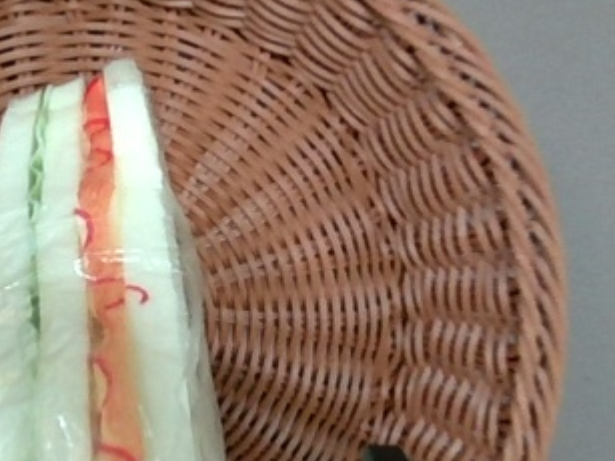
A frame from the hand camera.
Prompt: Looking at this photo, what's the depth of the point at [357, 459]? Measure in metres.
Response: About 0.29 m

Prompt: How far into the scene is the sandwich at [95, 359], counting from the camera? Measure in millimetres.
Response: About 178 mm

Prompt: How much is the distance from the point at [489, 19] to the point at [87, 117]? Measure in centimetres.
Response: About 16 cm

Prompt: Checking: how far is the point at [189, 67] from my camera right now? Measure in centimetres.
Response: About 27 cm

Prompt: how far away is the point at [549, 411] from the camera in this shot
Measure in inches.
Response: About 10 in

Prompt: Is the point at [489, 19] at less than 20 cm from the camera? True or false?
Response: False

